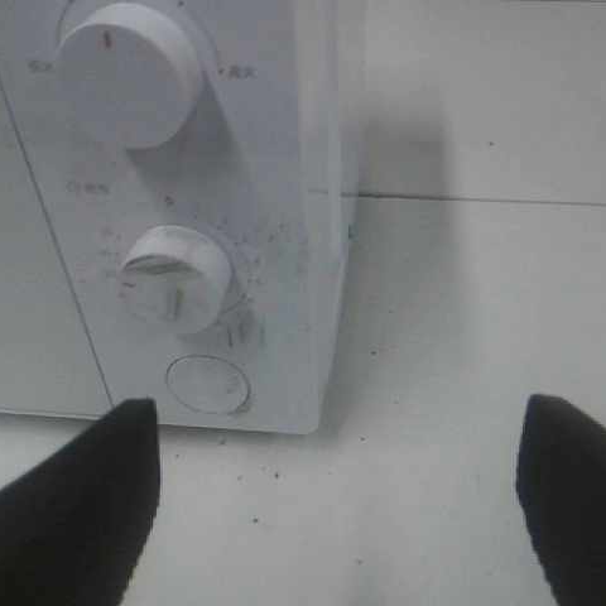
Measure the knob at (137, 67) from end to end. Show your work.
Physical span: about 3.9 cm
Opposite edges: (81, 124), (178, 26)
Span in the image = sqrt((178 - 81)^2 + (124 - 26)^2) = 138 px
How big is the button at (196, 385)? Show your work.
Physical span: about 3.6 cm
Opposite edges: (167, 385), (248, 385)
Span in the image = 248 - 167 = 81 px
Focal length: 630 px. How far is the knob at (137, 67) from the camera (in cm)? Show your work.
Distance from the camera = focal length * physical span / span in the image = 630 * 3.9 / 138 = 17.8 cm
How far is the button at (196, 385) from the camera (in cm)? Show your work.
Distance from the camera = focal length * physical span / span in the image = 630 * 3.6 / 81 = 28.0 cm
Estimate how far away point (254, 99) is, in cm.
19.1
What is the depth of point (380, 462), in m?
0.29
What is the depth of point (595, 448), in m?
0.10
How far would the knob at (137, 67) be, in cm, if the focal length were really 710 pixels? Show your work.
Distance from the camera = focal length * physical span / span in the image = 710 * 3.9 / 138 = 20.1 cm
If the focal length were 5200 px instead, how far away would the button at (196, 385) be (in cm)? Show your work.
Distance from the camera = focal length * physical span / span in the image = 5200 * 3.6 / 81 = 231.1 cm
